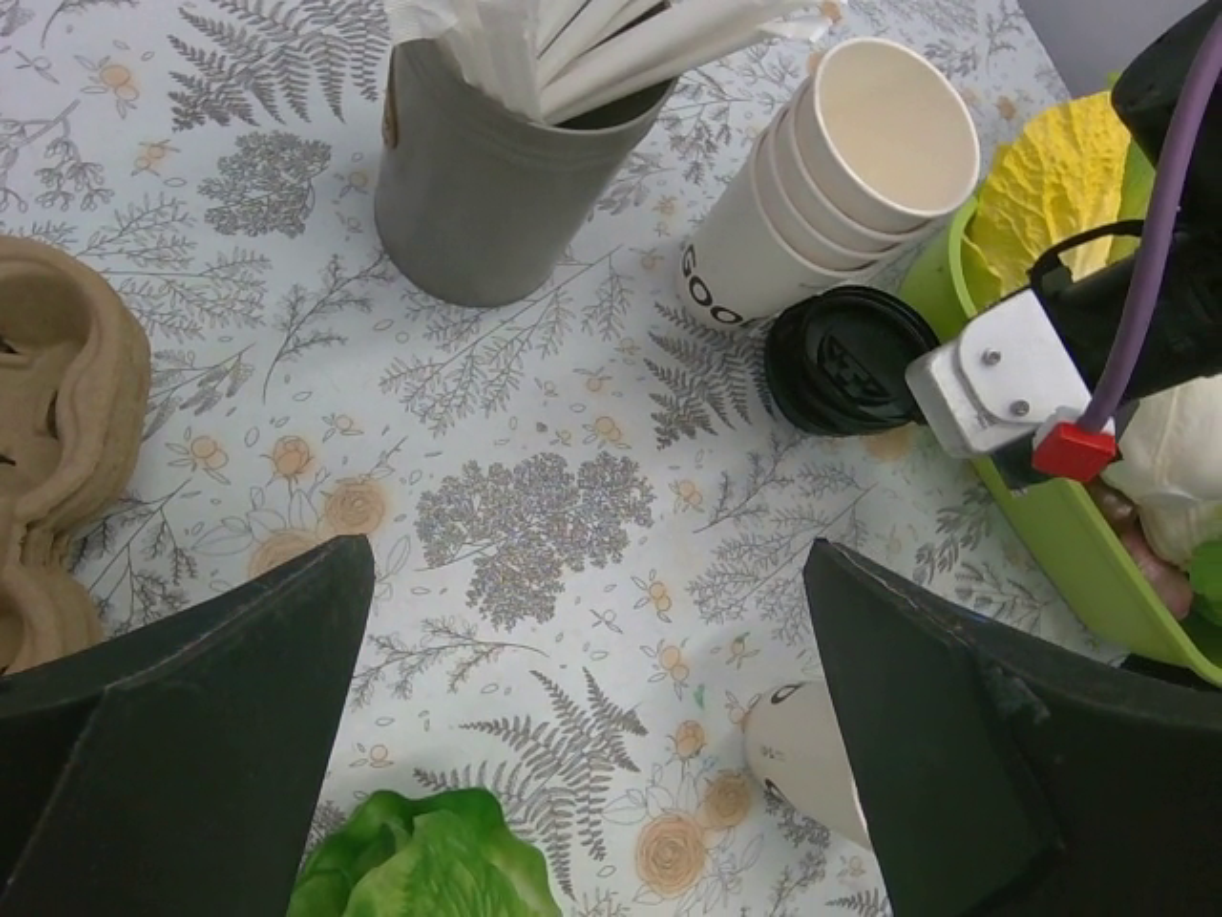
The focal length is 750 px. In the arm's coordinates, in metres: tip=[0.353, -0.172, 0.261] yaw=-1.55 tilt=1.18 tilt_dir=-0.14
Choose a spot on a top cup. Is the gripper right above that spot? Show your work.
Top cup: pixel (888, 144)
Where the gripper would land: (417, 623)
Offset right in the picture ≈ 0.181 m
Offset up in the picture ≈ 0.215 m
Picture right, in the arm's axes = (cos(yaw), sin(yaw)) = (cos(-1.55), sin(-1.55)) = (0.021, -1.000)
Picture up, in the arm's axes = (-sin(yaw), cos(yaw)) = (1.000, 0.021)
Move = offset right × picture right + offset up × picture up = 0.181 × (0.021, -1.000) + 0.215 × (1.000, 0.021) = (0.219, -0.176) m
New position = tip + move = (0.353, -0.172) + (0.219, -0.176) = (0.572, -0.348) m
Distance to move = √(0.219² + (-0.176)²) = 0.281 m
Lined up (within 0.02 m)? 0.281 ≥ 0.02, so no
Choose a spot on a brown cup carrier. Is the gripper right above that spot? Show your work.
Brown cup carrier: pixel (69, 415)
Where the gripper would land: (417, 623)
Offset right in the picture ≈ -0.137 m
Offset up in the picture ≈ 0.064 m
Picture right, in the arm's axes = (cos(yaw), sin(yaw)) = (cos(-1.55), sin(-1.55)) = (0.021, -1.000)
Picture up, in the arm's axes = (-sin(yaw), cos(yaw)) = (1.000, 0.021)
Move = offset right × picture right + offset up × picture up = -0.137 × (0.021, -1.000) + 0.064 × (1.000, 0.021) = (0.061, 0.138) m
New position = tip + move = (0.353, -0.172) + (0.061, 0.138) = (0.414, -0.034) m
Distance to move = √(0.061² + 0.138²) = 0.151 m
Lined up (within 0.02 m)? 0.151 ≥ 0.02, so no
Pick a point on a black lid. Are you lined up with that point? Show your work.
Black lid: pixel (842, 348)
Where the gripper would land: (417, 623)
Offset right in the picture ≈ 0.228 m
Offset up in the picture ≈ 0.161 m
Picture right, in the arm's axes = (cos(yaw), sin(yaw)) = (cos(-1.55), sin(-1.55)) = (0.021, -1.000)
Picture up, in the arm's axes = (-sin(yaw), cos(yaw)) = (1.000, 0.021)
Move = offset right × picture right + offset up × picture up = 0.228 × (0.021, -1.000) + 0.161 × (1.000, 0.021) = (0.166, -0.225) m
New position = tip + move = (0.353, -0.172) + (0.166, -0.225) = (0.519, -0.397) m
Distance to move = √(0.166² + (-0.225)²) = 0.280 m
Lined up (within 0.02 m)? 0.280 ≥ 0.02, so no
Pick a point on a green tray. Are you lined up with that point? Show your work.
Green tray: pixel (1054, 516)
Where the gripper would land: (417, 623)
Offset right in the picture ≈ 0.377 m
Offset up in the picture ≈ 0.071 m
Picture right, in the arm's axes = (cos(yaw), sin(yaw)) = (cos(-1.55), sin(-1.55)) = (0.021, -1.000)
Picture up, in the arm's axes = (-sin(yaw), cos(yaw)) = (1.000, 0.021)
Move = offset right × picture right + offset up × picture up = 0.377 × (0.021, -1.000) + 0.071 × (1.000, 0.021) = (0.079, -0.376) m
New position = tip + move = (0.353, -0.172) + (0.079, -0.376) = (0.432, -0.548) m
Distance to move = √(0.079² + (-0.376)²) = 0.384 m
Lined up (within 0.02 m)? 0.384 ≥ 0.02, so no
